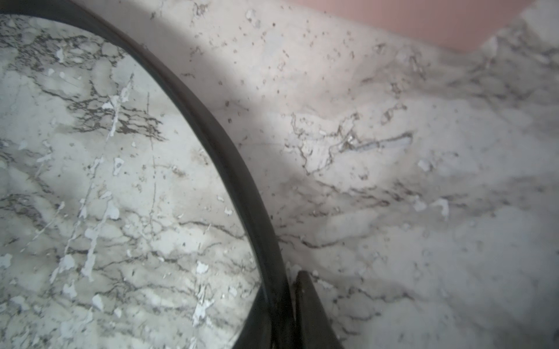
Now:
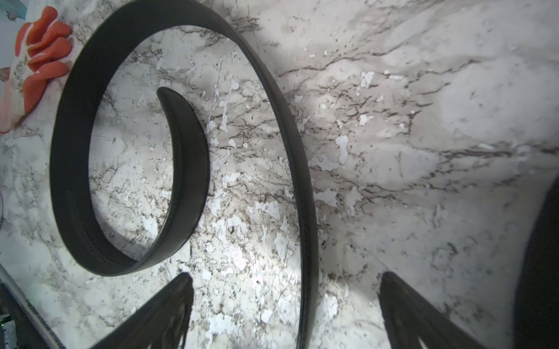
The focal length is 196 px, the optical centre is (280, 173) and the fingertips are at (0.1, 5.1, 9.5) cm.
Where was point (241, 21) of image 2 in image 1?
[135, 115]
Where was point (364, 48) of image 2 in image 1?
[293, 229]
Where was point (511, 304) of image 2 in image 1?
out of view
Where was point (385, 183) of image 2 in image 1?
out of view
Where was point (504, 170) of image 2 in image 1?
out of view
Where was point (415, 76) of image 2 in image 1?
[346, 291]
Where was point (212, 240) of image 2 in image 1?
out of view
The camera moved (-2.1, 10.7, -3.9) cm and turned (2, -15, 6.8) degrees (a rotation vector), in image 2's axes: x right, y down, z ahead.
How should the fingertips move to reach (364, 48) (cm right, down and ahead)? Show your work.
Match in image 1: (293, 229)
Lens distortion: small
With the camera's turn undone = (293, 229) rotated by (-2, 15, -6.8) degrees = (355, 235)
Disparity in y = 235 - 48 = 187 px
Pixels from centre = 235 - 173 = 62 px
Depth = (focal length * move down - pixels from centre * move ahead) / disparity = (196 * 10.7 - 62 * (-3.9)) / 187 = (2097.2 - (-241.8)) / 187 = 2339 / 187 = 12.5 cm
Right of the camera ~ 5.3 cm
Down from the camera ~ -7.5 cm
Offset = (right, down, depth) - fingertips = (5.3, -7.5, 12.5) - (0.1, 5.1, 9.5) = (5.2, -12.6, 3.0) cm
Between the fingers? no
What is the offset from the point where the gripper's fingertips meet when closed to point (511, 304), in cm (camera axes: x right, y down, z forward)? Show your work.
Match in image 1: out of view, so can't triangulate
Depth by eye ~ 9.7 cm
Right of the camera ~ 11.5 cm
Down from the camera ~ 6.1 cm
Offset = (right, down, depth) - fingertips = (11.5, 6.1, 9.7) - (0.1, 5.1, 9.5) = (11.4, 1.0, 0.2) cm
Between the fingers? no
